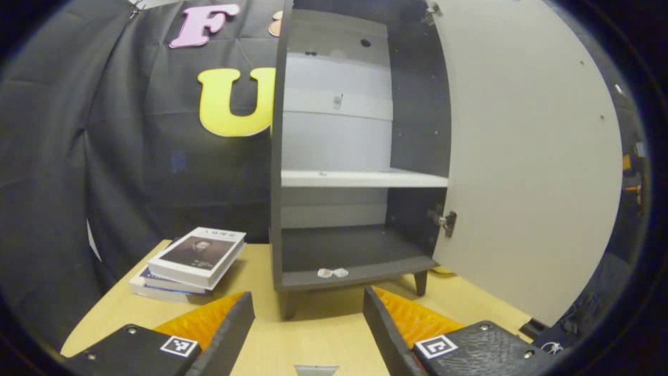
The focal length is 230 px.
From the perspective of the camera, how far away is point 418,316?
0.100 m

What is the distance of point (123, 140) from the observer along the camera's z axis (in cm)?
42.8

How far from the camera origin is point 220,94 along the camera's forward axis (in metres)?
0.504

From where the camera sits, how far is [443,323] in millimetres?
89

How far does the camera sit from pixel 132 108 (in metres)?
0.419

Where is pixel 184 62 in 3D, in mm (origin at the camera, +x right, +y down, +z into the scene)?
(-419, -420, 455)

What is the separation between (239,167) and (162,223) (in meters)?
0.306

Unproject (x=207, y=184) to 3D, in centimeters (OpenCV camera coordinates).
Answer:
(-33.4, -0.9, 53.6)

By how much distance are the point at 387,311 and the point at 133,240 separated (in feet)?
2.490

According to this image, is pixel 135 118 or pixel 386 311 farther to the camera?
pixel 135 118

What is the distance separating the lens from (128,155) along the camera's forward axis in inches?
17.44

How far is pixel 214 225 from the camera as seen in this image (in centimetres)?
56.2

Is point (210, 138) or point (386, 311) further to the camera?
point (210, 138)

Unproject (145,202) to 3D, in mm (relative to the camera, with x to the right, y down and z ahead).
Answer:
(-538, 50, 485)

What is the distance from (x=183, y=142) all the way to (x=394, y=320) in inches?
24.63

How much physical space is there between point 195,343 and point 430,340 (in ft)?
0.334

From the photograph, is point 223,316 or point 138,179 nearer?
point 223,316

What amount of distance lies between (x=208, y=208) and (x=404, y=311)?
0.582 metres

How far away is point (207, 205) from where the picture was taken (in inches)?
21.48

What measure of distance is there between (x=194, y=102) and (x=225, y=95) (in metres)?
0.089

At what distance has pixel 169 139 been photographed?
1.580 feet
